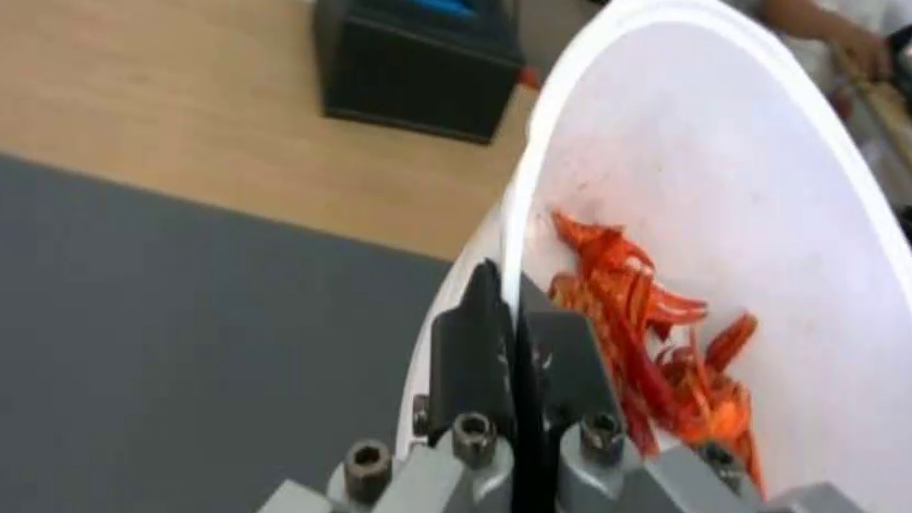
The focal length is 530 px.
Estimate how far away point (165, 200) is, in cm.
41.8
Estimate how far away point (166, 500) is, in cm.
32.2
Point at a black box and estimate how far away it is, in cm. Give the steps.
Location: (417, 46)
Edge pixels: (314, 14), (520, 50)
Apparent size = √((520 - 314)² + (50 - 14)²) = 209 px
Real size ≈ 21.4 cm
Depth = focal length × real size / apparent size = 530 × 21.4 / 209 = 54.3 cm
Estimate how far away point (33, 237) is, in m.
0.363
